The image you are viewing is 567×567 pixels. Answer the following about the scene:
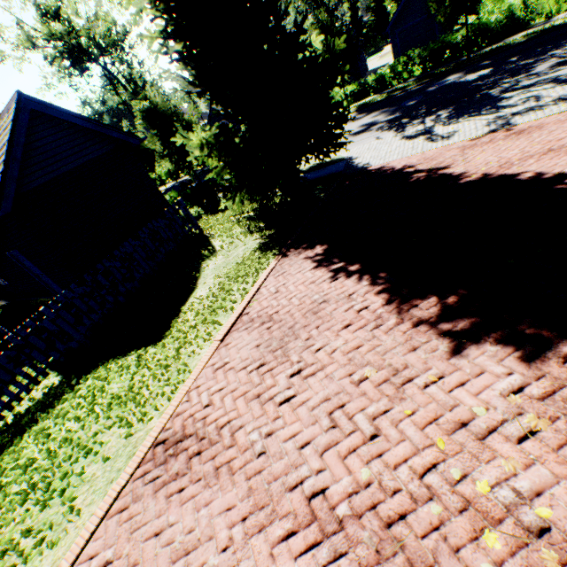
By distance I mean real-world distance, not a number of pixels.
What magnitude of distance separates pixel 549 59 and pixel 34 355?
21.5m

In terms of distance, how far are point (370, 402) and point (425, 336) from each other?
1196mm

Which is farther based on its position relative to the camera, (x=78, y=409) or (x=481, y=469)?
(x=78, y=409)

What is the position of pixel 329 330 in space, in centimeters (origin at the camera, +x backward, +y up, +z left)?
(-459, -75, -74)

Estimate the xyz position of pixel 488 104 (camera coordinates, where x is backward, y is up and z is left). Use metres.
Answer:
(-11.46, 7.25, -8.29)

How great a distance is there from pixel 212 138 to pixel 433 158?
7.44 meters

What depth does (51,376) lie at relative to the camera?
7.00 m

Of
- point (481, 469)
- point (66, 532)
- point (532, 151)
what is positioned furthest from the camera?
point (532, 151)

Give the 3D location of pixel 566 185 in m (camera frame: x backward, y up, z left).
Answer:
(-5.30, 1.83, -5.29)

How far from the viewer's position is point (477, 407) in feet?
9.24

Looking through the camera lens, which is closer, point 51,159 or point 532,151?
point 532,151

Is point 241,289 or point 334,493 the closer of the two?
point 334,493

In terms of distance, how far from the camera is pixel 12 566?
11.5 feet

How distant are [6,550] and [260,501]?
144 inches

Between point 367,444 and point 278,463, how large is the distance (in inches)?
40.1

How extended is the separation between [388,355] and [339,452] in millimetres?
1359

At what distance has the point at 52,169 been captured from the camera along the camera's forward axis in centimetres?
948

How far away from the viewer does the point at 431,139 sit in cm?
1127

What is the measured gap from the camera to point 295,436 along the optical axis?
3.36 m

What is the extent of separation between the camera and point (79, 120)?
9.75 metres

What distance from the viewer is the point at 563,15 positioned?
16.6 meters

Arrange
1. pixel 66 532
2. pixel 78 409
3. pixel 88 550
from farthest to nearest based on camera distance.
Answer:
pixel 78 409 → pixel 66 532 → pixel 88 550

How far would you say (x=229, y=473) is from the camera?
132 inches
